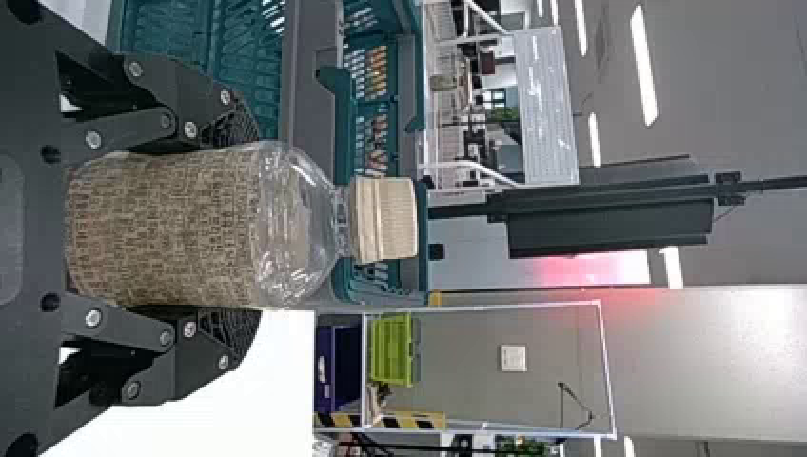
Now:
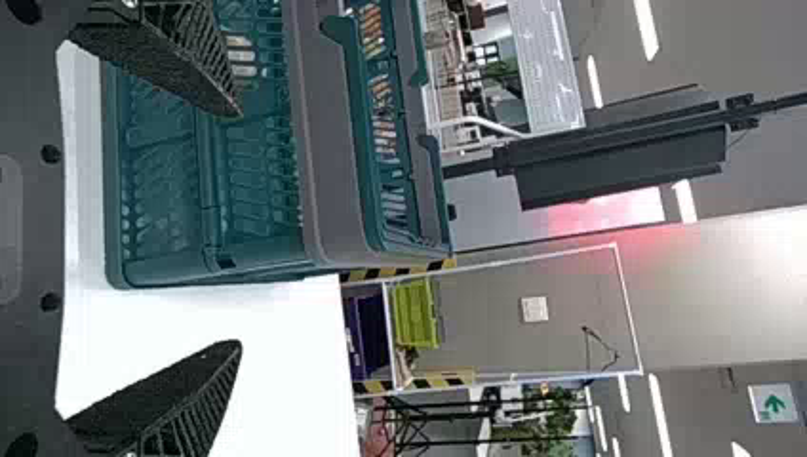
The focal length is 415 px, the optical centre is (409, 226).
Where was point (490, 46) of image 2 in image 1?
[498, 92]
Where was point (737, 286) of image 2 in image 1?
[717, 358]
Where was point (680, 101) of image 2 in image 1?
[672, 171]
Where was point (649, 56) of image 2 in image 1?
[648, 121]
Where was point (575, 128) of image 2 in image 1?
[569, 184]
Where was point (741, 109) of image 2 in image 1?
[729, 185]
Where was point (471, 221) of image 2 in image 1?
[458, 263]
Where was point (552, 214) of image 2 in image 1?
[539, 264]
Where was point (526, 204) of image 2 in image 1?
[514, 253]
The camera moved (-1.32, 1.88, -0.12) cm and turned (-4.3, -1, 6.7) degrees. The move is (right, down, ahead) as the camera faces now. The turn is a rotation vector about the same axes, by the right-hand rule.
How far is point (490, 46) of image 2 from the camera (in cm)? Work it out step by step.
In image 1: (498, 92)
Lens distortion: small
With the camera's turn undone = (498, 92) rotated by (4.3, 1, -6.7) degrees = (490, 46)
Disparity in x = 490 − 490 = 0 px, too small to triangulate
Depth ≈ 868.9 cm
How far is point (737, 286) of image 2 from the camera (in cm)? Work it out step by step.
In image 1: (717, 358)
Lens distortion: small
With the camera's turn undone = (717, 358) rotated by (4.3, 1, -6.7) degrees = (734, 289)
Disparity in x = 734 − 737 = -3 px, too small to triangulate
Depth ≈ 193.1 cm
